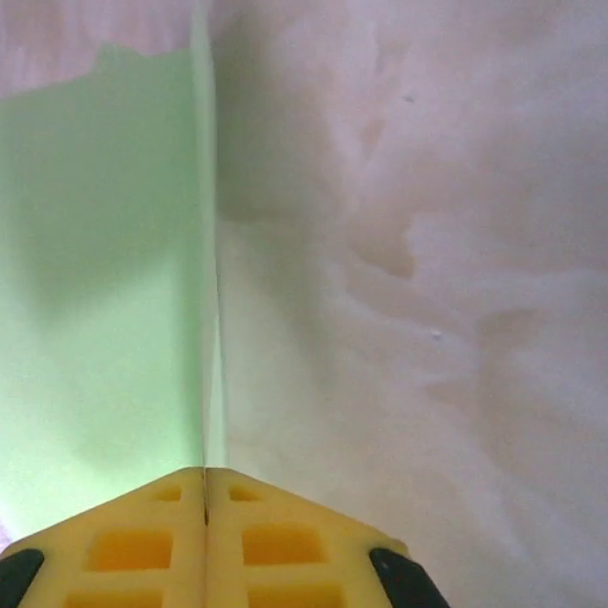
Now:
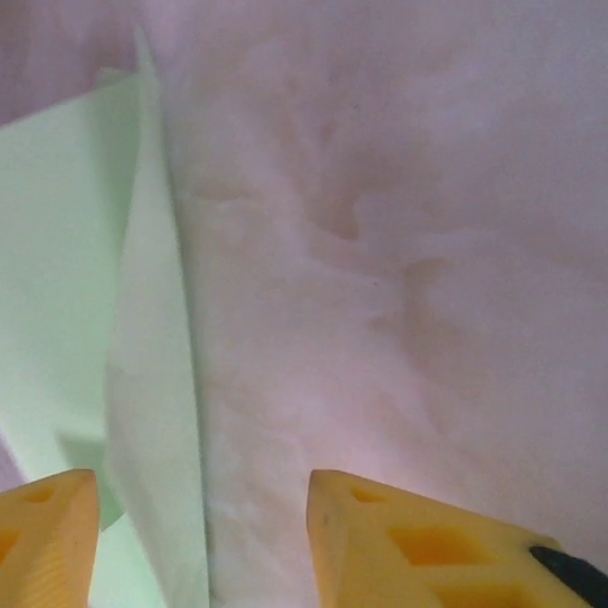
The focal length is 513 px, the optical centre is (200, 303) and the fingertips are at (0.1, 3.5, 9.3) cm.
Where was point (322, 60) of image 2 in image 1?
[366, 39]
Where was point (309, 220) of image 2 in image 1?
[348, 249]
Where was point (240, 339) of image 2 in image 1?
[271, 391]
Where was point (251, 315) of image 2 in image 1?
[281, 363]
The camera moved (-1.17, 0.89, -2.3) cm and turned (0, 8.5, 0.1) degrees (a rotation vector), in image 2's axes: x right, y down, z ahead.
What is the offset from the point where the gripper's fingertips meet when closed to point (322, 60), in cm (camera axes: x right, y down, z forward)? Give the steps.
Same point in image 1: (366, 39)
Lens distortion: small
With the camera's turn undone = (366, 39) rotated by (0, -8.5, -0.1) degrees = (285, 48)
Shift in x = 285 - 322 = -37 px
Pixels from centre = 285 - 200 = 85 px
Depth = (focal length * move right - pixels from centre * move ahead) / shift = (513 * (-1.17) - 85 * (-2.3)) / (-37) = (-600.21 - (-195.5)) / (-37) = -404.71 / (-37) = 10.9 cm
Right of the camera = (x - centre x) * depth / focal length = (322 - 200) * 10.9 / 513 = 2.6 cm
Down from the camera = (y - centre y) * depth / focal length = (60 - 303) * 10.9 / 513 = -5.2 cm
From the fingertips = (right, down, depth) - fingertips = (2.6, -5.2, 10.9) - (0.1, 3.5, 9.3) = (2.5, -8.7, 1.6) cm
Would the fingertips close on that exact spot? no
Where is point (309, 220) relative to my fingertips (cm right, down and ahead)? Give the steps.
Same point in image 1: (348, 249)
Lens distortion: small
With the camera's turn undone = (348, 249) rotated by (0, -8.5, -0.1) degrees = (268, 250)
Shift in x = 268 - 309 = -41 px
Pixels from centre = 268 - 200 = 68 px
Depth = (focal length * move right - pixels from centre * move ahead) / shift = (513 * (-1.17) - 68 * (-2.3)) / (-41) = (-600.21 - (-156.4)) / (-41) = -443.81 / (-41) = 10.8 cm
Right of the camera = (x - centre x) * depth / focal length = (309 - 200) * 10.8 / 513 = 2.3 cm
Down from the camera = (y - centre y) * depth / focal length = (220 - 303) * 10.8 / 513 = -1.7 cm
From the fingertips = (right, down, depth) - fingertips = (2.3, -1.7, 10.8) - (0.1, 3.5, 9.3) = (2.2, -5.2, 1.5) cm
Would the fingertips close on that exact spot? no
